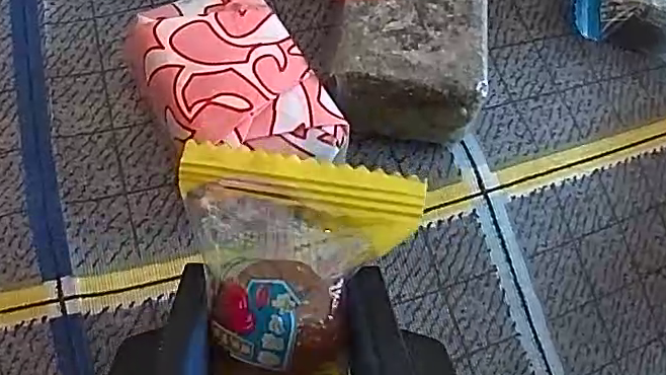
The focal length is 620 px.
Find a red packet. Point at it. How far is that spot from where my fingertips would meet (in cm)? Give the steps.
Where the fingertips would meet: pixel (283, 289), depth ≈ 13.1 cm
Red packet: pixel (218, 66), depth ≈ 13.0 cm
Forward = object depth - fingertip depth = 13.0 - 13.1 = -0.1 cm
Right of the fingertips ≈ -1.4 cm
Down from the fingertips ≈ -4.7 cm
Straight-line distance = √(forward² + right² + down²) = √((-0.1)² + (-1.4)² + (-4.7)²) = 4.9 cm
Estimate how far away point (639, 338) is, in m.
0.137
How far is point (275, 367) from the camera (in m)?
0.101
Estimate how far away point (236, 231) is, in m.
0.103
